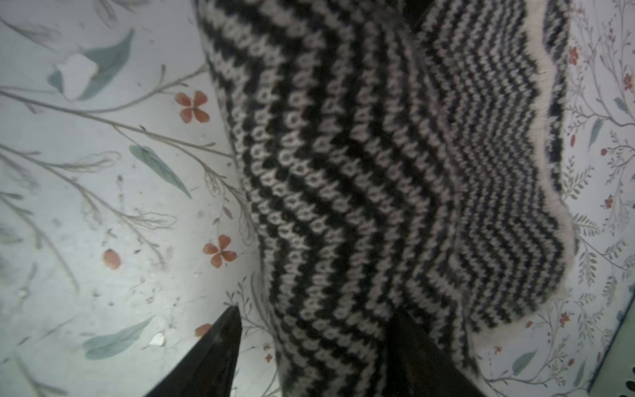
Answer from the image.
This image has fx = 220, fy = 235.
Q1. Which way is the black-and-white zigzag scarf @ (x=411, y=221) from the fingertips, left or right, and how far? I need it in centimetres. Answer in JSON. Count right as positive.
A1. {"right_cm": 3.3}

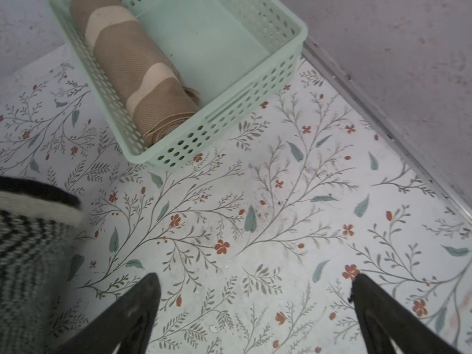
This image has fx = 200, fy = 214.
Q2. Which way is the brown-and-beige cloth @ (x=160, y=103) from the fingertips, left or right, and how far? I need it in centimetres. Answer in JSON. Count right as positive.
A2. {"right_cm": -12.1}

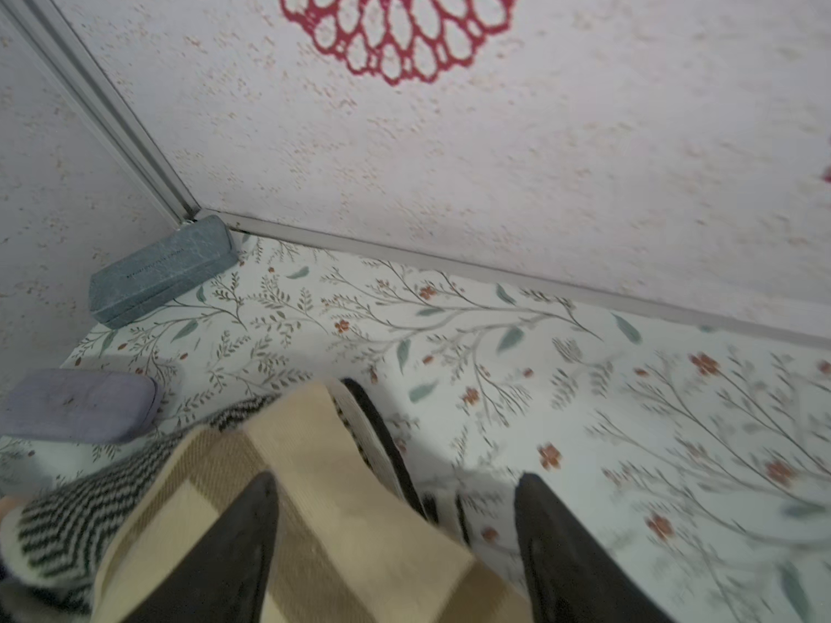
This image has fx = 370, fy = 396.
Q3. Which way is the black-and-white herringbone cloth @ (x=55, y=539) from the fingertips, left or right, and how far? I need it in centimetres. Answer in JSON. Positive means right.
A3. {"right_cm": -22.3}

